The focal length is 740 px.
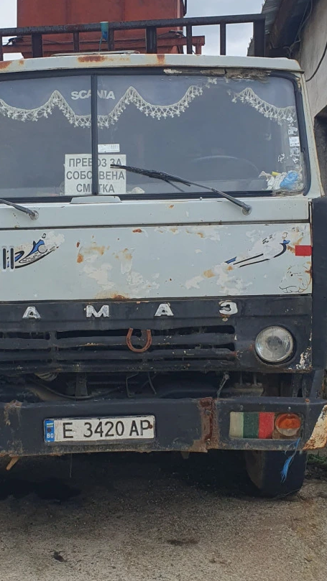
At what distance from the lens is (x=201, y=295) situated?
346cm

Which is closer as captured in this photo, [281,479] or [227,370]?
[227,370]

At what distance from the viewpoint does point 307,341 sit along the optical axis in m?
3.51

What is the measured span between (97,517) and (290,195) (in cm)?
201

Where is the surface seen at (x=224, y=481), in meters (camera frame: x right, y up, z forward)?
(0.38, -1.20, 4.62)

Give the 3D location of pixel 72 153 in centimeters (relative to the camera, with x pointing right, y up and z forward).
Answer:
(-45, 68, 367)

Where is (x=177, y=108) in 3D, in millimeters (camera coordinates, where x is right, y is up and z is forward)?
(71, 923, 3755)

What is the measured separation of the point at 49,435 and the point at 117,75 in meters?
1.84

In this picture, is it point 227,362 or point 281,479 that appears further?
point 281,479

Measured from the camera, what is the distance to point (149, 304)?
3.45 metres

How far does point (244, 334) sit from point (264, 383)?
1.27ft

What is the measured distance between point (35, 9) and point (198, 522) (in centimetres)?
430

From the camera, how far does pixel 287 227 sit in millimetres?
3498

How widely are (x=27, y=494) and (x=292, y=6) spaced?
5.93 metres

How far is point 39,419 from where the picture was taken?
3.39 m

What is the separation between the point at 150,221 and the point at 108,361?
2.26ft

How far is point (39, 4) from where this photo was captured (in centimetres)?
604

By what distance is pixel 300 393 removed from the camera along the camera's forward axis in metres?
3.60

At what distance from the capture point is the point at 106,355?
3.45m

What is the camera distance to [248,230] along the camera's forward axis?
11.4 feet
